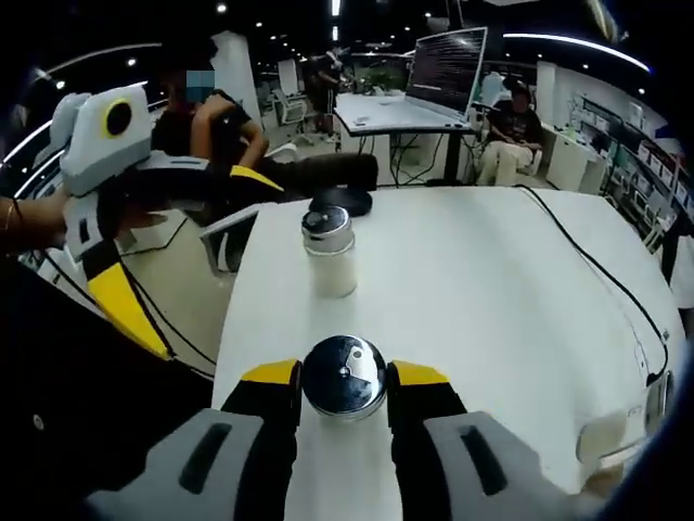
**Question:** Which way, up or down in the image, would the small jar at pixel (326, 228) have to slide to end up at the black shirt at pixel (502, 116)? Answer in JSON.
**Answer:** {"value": "up"}

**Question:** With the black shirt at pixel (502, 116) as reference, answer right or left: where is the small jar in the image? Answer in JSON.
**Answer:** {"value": "left"}

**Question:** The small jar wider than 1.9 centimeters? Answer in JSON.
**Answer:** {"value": true}

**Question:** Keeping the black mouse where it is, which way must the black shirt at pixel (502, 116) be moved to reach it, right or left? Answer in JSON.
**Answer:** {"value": "left"}

